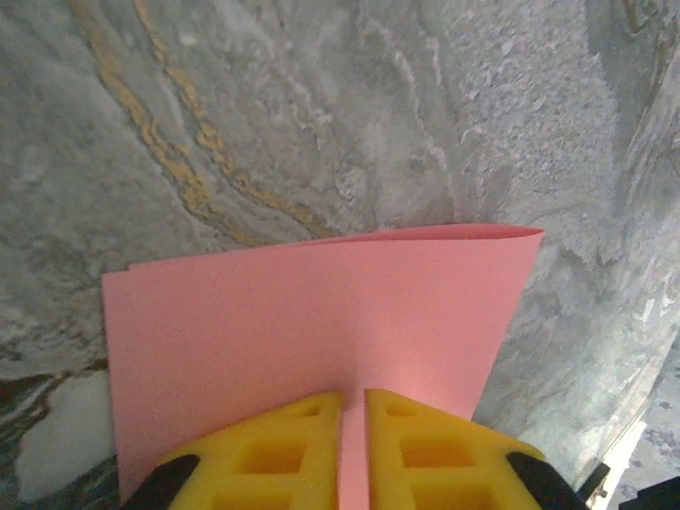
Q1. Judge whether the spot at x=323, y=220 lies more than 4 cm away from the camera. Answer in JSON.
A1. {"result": true}

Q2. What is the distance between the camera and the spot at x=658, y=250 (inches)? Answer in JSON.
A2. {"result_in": 10.3}

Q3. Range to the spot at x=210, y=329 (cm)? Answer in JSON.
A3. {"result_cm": 6.4}

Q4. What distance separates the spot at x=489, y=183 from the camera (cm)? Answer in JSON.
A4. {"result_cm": 10.3}

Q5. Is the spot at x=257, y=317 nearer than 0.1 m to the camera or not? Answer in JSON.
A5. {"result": true}

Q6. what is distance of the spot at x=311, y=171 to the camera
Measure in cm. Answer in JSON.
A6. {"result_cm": 6.7}

